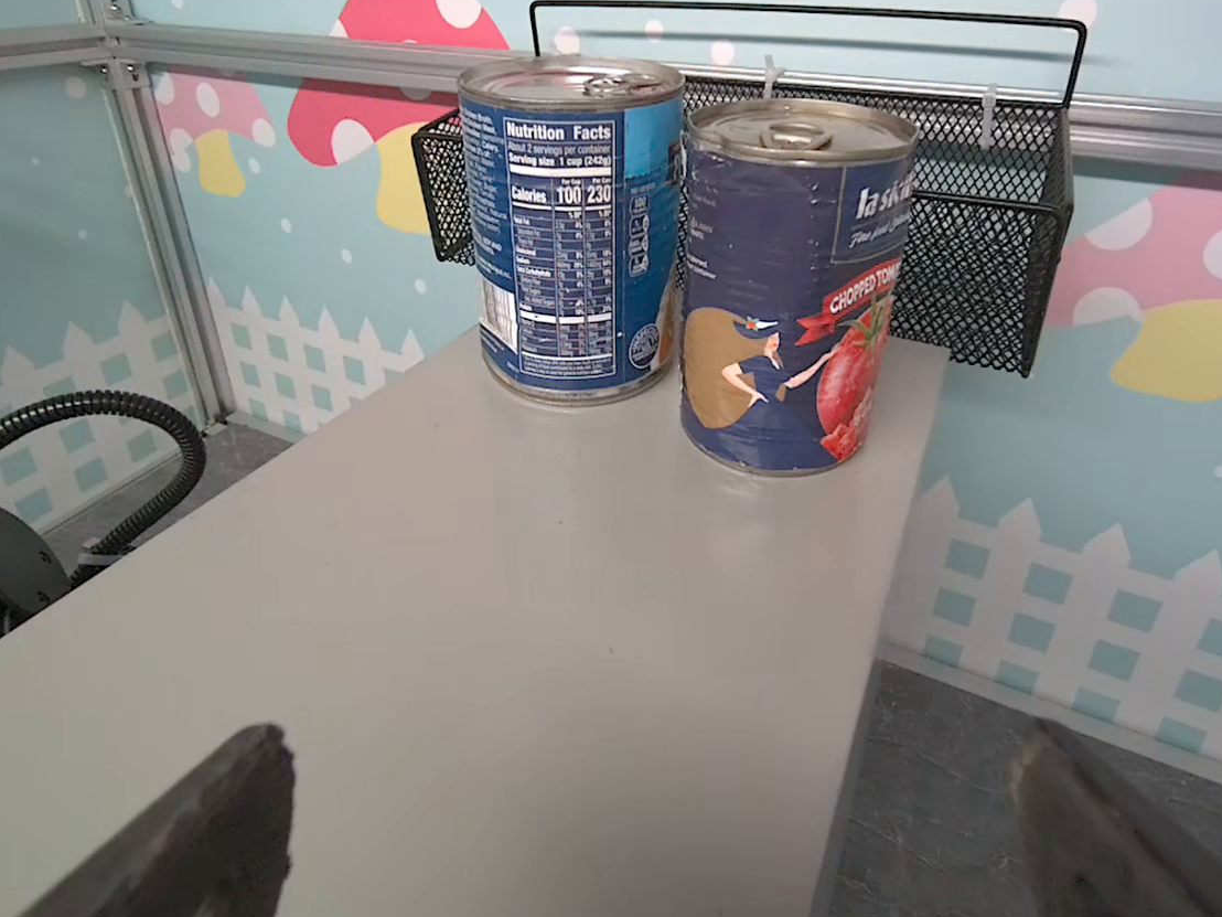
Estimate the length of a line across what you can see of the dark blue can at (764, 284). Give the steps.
Real size ≈ 7.0 cm
Edge pixels: (685, 278), (894, 295)
Size in pixels = sqrt((894 - 685)^2 + (295 - 278)^2) = 210 px
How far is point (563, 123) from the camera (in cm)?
24.6
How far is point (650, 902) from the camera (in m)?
0.146
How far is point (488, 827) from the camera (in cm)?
15.8
